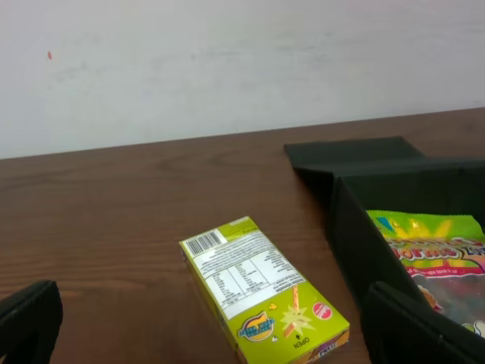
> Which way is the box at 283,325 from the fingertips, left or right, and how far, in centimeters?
5.5 cm right
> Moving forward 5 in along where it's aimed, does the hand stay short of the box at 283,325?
no
